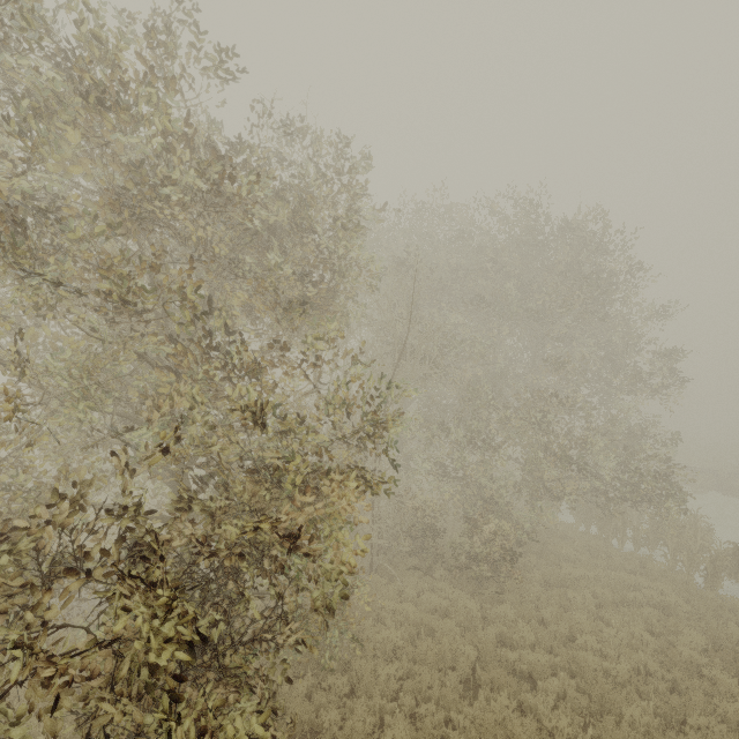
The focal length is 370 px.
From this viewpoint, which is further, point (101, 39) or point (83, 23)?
point (101, 39)

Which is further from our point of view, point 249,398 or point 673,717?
point 673,717

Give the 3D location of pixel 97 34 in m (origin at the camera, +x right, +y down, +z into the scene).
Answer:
(-3.11, -3.84, 4.23)

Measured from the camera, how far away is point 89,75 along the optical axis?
3.84m

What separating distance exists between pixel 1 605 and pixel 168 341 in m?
3.06

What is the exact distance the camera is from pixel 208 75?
216 inches

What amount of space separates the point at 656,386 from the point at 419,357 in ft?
36.3

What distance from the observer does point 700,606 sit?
1141 cm

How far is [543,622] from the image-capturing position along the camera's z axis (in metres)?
11.1

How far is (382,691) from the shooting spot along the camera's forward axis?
8.13m

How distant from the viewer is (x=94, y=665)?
132 inches

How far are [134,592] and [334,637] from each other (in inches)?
266

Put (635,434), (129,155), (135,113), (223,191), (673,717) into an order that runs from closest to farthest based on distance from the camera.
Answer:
(135,113), (129,155), (223,191), (673,717), (635,434)

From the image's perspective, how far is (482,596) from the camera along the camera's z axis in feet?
38.9

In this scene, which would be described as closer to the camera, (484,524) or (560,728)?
(560,728)

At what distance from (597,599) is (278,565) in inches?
494

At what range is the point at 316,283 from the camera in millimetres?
7230

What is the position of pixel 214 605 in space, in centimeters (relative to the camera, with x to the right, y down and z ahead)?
(-177, 269, 420)

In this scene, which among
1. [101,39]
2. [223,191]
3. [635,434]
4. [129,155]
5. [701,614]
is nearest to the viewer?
[101,39]

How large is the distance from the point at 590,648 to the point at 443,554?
595 cm

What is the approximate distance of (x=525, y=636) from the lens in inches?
384

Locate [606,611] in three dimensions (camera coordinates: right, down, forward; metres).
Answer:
(7.29, 7.43, 11.35)

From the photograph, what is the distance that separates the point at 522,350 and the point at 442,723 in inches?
650
